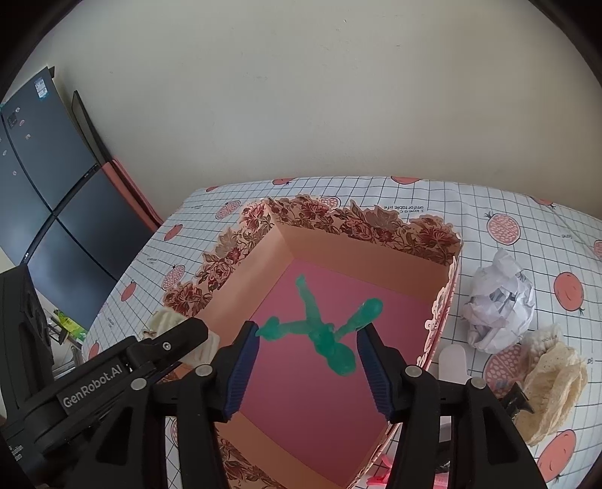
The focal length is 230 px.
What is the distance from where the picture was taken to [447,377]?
162mm

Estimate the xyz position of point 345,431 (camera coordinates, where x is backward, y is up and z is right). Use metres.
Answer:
(-0.180, -0.161, 0.039)

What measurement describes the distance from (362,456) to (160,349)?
0.197 metres

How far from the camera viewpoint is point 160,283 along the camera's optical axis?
447 mm

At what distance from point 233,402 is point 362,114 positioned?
0.491 m

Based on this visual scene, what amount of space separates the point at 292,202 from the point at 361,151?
1.014 ft

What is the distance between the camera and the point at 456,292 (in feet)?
0.756

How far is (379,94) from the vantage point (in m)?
0.331

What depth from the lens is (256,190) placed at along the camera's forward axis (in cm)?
54.9

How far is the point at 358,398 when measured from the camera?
198 mm

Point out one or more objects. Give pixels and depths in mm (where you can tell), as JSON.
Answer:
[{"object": "flower-edged cardboard box", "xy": [361, 248], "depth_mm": 240}, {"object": "pomegranate-print tablecloth", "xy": [527, 211]}]

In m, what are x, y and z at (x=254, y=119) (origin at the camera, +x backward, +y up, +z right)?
(-0.496, 0.374, -0.131)

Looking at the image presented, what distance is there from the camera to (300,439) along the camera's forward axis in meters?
0.186

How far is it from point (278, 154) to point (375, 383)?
60.0cm

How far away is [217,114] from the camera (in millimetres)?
520

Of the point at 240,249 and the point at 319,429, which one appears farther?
the point at 240,249

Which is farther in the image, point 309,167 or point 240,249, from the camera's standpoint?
point 309,167

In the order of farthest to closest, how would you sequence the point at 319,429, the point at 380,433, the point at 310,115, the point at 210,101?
the point at 210,101 > the point at 310,115 > the point at 319,429 > the point at 380,433
